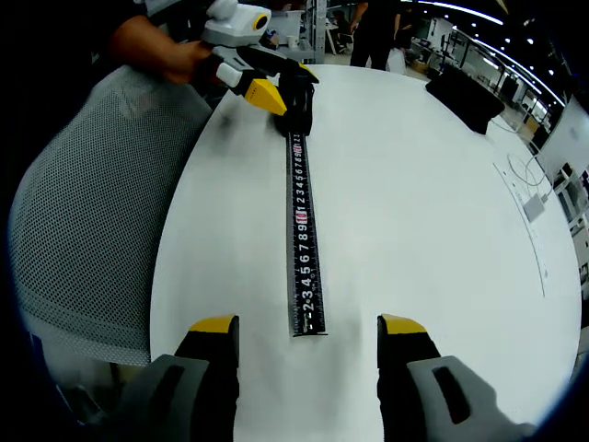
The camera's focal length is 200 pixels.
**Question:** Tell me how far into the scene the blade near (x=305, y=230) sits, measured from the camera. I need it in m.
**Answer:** 0.170 m.

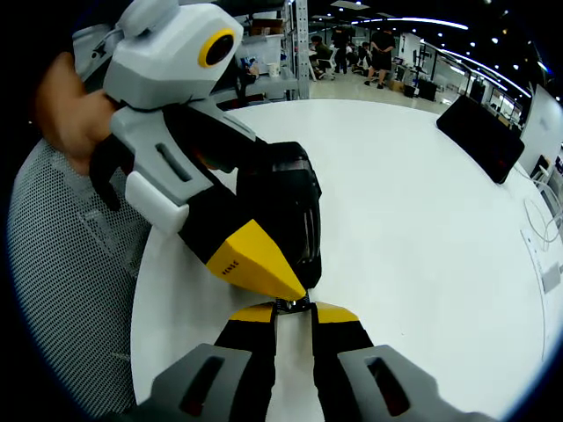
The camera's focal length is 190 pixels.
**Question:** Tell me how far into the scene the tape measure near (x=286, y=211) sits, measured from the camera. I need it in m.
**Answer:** 0.089 m.

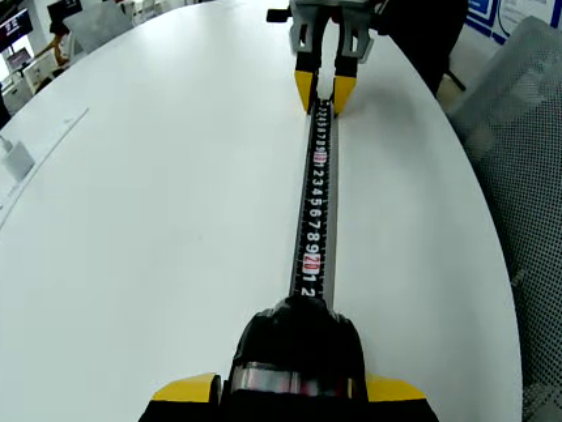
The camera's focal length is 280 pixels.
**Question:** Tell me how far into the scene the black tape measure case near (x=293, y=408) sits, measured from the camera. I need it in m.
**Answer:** 0.064 m.

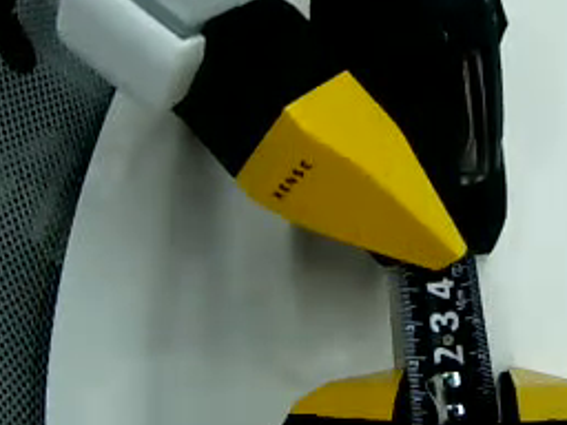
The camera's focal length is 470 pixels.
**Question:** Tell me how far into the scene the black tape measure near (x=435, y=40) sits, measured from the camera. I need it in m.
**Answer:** 0.087 m.

